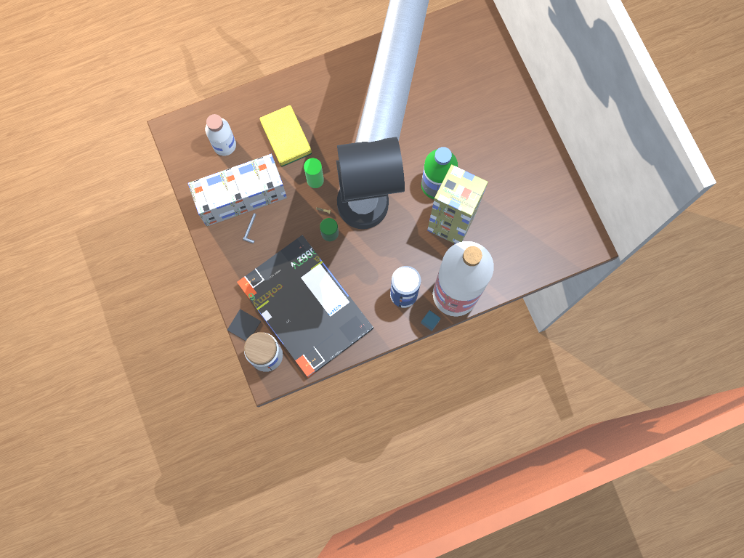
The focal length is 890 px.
What's the distance from my viewpoint to the tile seen at (x=243, y=325)?
Answer: I'd say 1.72 metres.
Looking at this photo, what's the depth of the box seen at (x=237, y=190)?
Answer: The depth is 1.69 metres.
For this photo, is the bottle seen at (x=220, y=135) or the spot at (x=520, y=336) closer to the camera?
Answer: The nearer one is the bottle seen at (x=220, y=135).
Please tell me whether the spot at (x=54, y=483) or the cylinder seen at (x=314, y=173) is farther from the camera.
Answer: the spot at (x=54, y=483)
Which has the larger distance to the camera, the spot at (x=429, y=344) or the spot at (x=495, y=55)?
Answer: The spot at (x=429, y=344) is farther.
What's the z-distance of the spot at (x=431, y=329) from the camera?
Answer: It's about 1.70 metres away.
